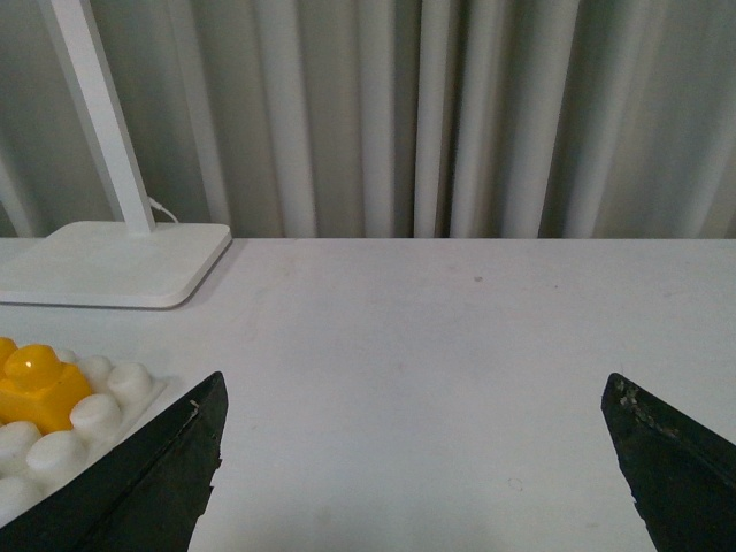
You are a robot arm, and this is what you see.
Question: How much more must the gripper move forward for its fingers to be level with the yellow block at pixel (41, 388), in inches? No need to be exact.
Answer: 5 in forward.

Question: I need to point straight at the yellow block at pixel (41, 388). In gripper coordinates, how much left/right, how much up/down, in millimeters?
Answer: It's 210 mm left and 127 mm down.

